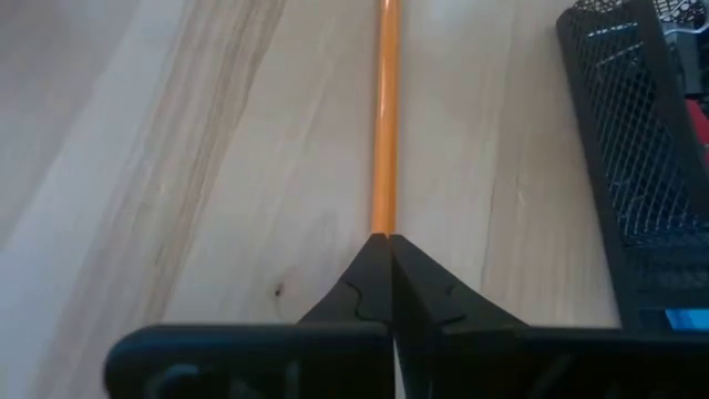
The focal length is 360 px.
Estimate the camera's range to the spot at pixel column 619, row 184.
It's roughly 13.1 centimetres from the lens.
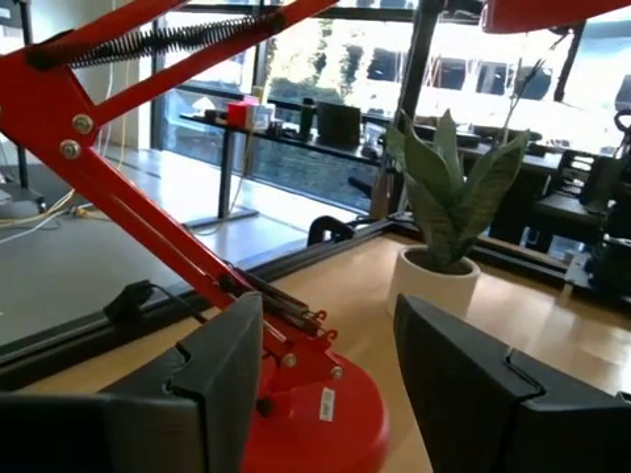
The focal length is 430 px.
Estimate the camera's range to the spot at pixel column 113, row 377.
It's roughly 35.2 centimetres from the lens.
